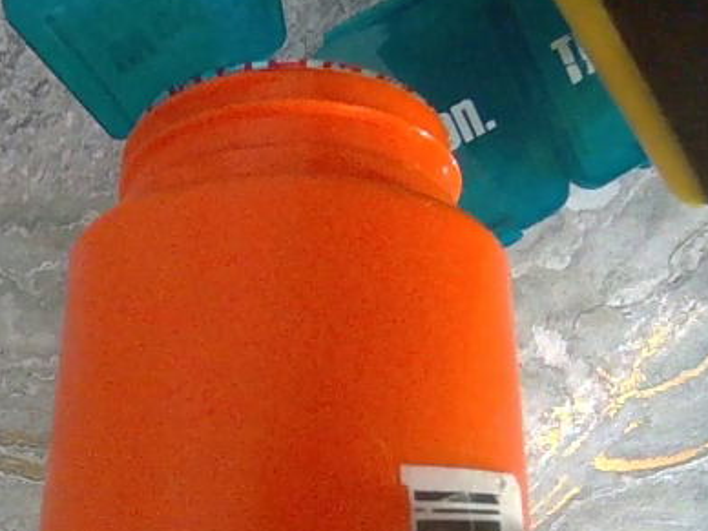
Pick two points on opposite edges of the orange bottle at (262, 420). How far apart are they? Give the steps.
True size ≈ 4.6 cm
Opposite edges: (55, 420), (522, 420)
Apparent size = 522 - 55 = 467 px
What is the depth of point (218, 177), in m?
0.066
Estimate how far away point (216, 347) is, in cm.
6.1
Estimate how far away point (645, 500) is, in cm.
14.7
